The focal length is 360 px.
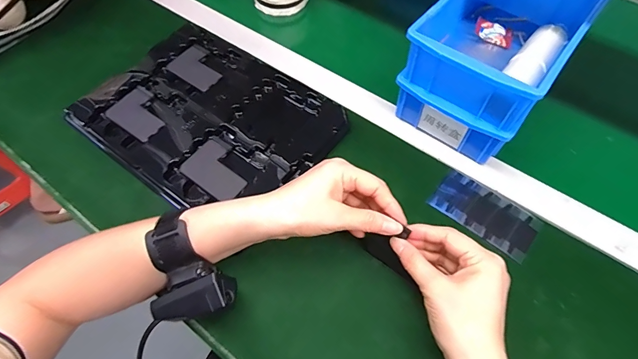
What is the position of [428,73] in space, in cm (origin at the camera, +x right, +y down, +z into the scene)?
(11.2, -10.8, 37.2)

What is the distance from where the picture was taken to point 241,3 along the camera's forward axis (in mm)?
613

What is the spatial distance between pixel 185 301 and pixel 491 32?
42.8 centimetres

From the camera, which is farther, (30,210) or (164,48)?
(30,210)

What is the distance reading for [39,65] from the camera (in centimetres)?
51.3

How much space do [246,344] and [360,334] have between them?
104mm

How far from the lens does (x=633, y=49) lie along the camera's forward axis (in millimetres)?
562

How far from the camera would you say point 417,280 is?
0.963ft

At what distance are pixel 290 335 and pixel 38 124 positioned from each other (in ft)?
1.308

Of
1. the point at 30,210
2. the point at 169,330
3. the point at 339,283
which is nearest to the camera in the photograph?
the point at 339,283

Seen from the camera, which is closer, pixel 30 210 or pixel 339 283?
pixel 339 283

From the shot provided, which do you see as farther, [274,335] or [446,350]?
[274,335]

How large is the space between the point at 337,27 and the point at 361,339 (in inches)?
23.82

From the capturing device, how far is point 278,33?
1.964 ft

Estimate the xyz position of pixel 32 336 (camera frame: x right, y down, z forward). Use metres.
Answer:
(-0.231, 0.127, 0.293)

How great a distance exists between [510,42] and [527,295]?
10.99 inches

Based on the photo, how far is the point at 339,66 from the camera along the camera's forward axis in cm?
78.7

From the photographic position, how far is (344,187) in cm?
31.6

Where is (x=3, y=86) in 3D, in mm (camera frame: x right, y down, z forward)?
(-436, -128, 501)

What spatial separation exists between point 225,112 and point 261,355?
27.7cm

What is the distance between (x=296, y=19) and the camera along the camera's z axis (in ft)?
1.921

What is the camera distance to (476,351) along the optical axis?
0.257 metres

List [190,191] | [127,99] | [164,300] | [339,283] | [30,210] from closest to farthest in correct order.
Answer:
[164,300]
[339,283]
[190,191]
[127,99]
[30,210]
